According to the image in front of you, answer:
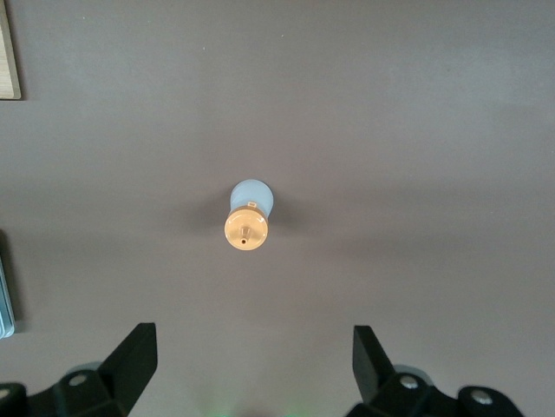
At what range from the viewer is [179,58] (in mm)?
502

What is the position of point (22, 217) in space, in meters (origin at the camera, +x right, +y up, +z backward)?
(-0.433, -0.013, -0.558)

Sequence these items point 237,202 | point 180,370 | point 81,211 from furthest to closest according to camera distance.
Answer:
1. point 180,370
2. point 81,211
3. point 237,202

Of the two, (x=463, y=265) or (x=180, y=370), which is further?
(x=180, y=370)

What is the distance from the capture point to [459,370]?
668mm

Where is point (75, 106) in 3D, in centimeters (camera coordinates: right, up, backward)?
(-31.6, 16.0, -51.5)

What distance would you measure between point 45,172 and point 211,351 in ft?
1.40

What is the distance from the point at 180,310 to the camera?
61.4cm

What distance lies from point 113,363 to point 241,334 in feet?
1.79

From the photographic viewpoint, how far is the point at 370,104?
0.53 metres

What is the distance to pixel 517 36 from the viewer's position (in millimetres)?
508

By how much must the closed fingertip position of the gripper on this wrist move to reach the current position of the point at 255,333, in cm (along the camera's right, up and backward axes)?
(-3.5, -17.2, -46.7)

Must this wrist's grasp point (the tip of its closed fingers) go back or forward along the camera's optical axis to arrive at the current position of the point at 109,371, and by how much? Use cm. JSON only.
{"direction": "back", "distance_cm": 5.0}

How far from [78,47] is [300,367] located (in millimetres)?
665

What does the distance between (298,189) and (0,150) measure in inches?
18.92

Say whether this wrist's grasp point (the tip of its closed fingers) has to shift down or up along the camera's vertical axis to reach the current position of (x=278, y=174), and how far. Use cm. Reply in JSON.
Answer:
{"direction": "up", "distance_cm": 11.8}

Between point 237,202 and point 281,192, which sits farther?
point 281,192

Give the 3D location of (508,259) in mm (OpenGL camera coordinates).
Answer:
(417, -90, -606)

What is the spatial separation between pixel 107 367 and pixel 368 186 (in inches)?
19.80

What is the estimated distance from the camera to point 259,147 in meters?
0.54

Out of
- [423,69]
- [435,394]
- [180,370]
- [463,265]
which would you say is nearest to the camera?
[435,394]

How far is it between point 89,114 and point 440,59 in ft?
1.80

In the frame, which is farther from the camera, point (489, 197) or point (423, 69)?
point (489, 197)

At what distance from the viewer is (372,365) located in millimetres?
117

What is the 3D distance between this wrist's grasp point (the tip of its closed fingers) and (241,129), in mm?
416

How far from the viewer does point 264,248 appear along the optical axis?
0.59m

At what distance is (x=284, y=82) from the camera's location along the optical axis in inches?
20.27
